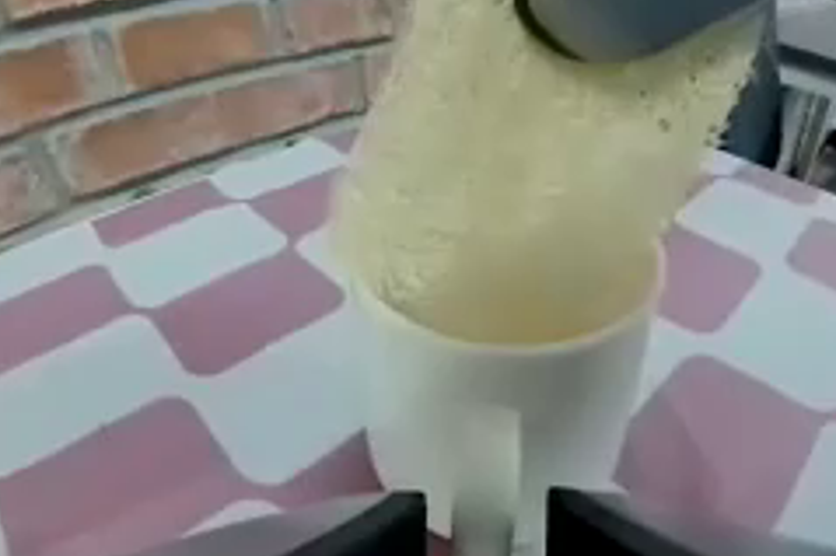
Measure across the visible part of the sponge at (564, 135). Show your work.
Real size: about 6.5 cm
Opposite edges: (396, 57), (688, 193)
Apparent size = sqrt((688 - 396)^2 + (193 - 57)^2) = 322 px
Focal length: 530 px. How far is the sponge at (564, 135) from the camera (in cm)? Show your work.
Distance from the camera = focal length * real size / apparent size = 530 * 6.5 / 322 = 10.7 cm
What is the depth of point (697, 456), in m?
0.191
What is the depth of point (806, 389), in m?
0.218
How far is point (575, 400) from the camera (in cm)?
12.1
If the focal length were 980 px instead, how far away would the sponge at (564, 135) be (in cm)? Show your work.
Distance from the camera = focal length * real size / apparent size = 980 * 6.5 / 322 = 19.8 cm
